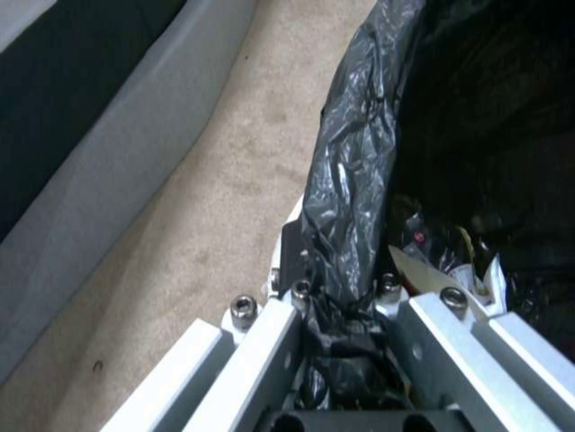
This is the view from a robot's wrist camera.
Check whether the distance from the camera to point 21,290 is below 9 inches.
no
Would you say point 277,193 is behind point 274,84, depth-wise, from the camera's view?
no
Point 21,290 from point 277,193, distance? Tell me briefly.
Somewhere around 17.5 inches.
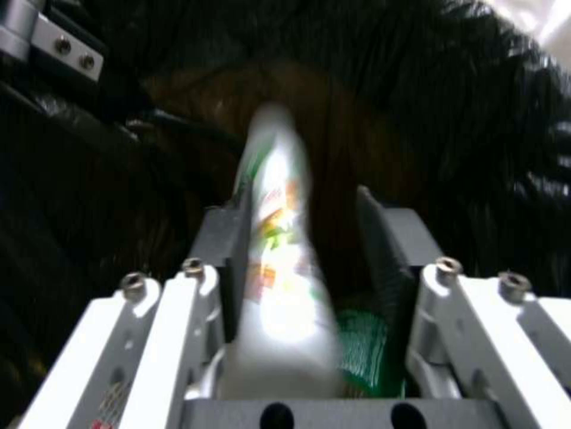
Check whether the distance from the camera to point 544,20 is below 4.2 inches.
no
